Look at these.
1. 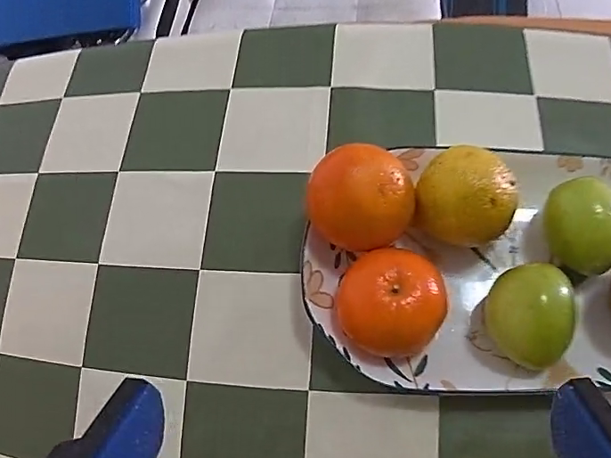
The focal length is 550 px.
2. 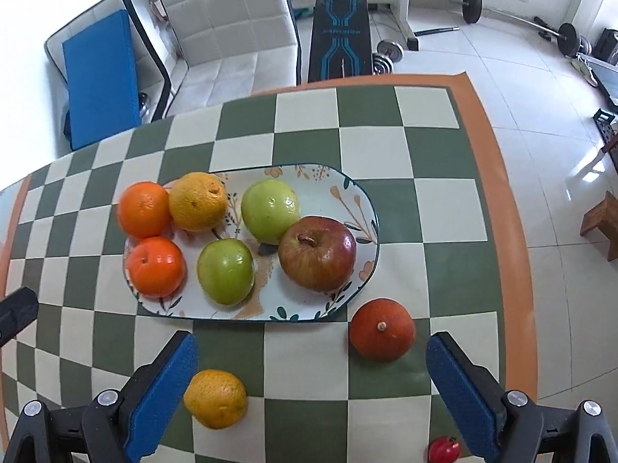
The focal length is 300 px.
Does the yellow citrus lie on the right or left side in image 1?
right
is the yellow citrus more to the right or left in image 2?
left
